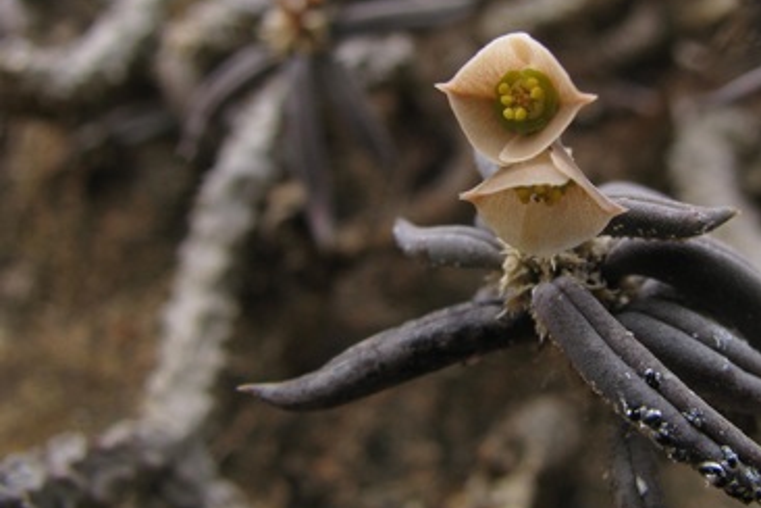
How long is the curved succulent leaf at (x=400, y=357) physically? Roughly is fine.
20 mm end to end.

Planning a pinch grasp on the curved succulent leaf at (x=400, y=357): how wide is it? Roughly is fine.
That'd be about 4 mm.

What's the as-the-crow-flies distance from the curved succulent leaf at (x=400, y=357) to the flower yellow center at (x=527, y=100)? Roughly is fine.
About 21 mm, straight-line.

